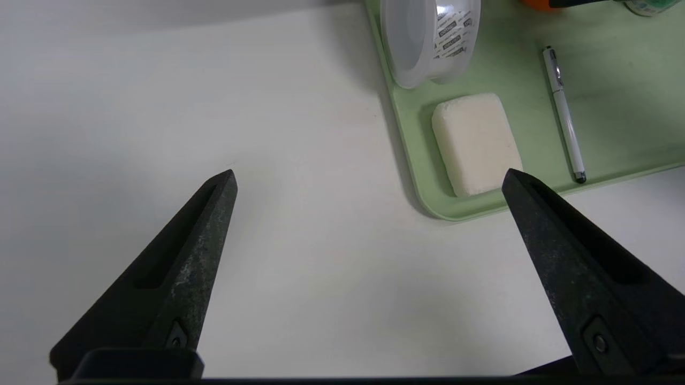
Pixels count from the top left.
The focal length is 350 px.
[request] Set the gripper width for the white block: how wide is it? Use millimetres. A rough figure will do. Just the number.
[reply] 64
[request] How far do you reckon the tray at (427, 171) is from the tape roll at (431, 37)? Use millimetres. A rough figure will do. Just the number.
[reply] 118
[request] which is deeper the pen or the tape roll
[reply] pen
